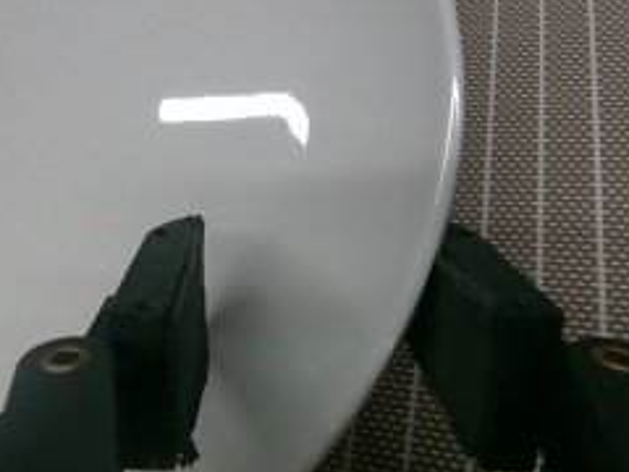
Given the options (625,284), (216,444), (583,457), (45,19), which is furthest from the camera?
(45,19)

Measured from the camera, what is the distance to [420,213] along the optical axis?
0.285 ft

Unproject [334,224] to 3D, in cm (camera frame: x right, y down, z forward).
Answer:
(0.3, -0.2, 9.4)

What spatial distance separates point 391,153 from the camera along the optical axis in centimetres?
9.2

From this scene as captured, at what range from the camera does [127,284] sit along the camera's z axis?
72mm

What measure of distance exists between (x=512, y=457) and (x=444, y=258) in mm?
27

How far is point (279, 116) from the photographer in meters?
0.106

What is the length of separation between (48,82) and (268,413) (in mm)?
119

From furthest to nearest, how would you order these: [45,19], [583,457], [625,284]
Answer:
1. [45,19]
2. [625,284]
3. [583,457]

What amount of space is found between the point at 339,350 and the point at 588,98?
113mm

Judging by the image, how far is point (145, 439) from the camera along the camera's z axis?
6.8cm

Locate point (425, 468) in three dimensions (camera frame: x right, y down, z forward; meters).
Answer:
(0.024, 0.050, 0.128)

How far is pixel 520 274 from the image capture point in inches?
3.06

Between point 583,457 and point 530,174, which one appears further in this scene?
point 530,174

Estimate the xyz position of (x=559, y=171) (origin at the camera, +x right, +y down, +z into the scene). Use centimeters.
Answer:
(6.2, -1.6, 15.1)

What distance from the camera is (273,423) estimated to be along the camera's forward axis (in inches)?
3.33

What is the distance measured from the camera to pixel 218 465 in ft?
0.276

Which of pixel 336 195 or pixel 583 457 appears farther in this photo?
pixel 336 195

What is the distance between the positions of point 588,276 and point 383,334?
0.075 metres

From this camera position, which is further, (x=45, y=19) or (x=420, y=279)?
(x=45, y=19)

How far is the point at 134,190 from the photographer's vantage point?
0.127 metres

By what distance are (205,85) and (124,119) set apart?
27 millimetres

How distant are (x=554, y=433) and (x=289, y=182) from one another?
2.15 inches
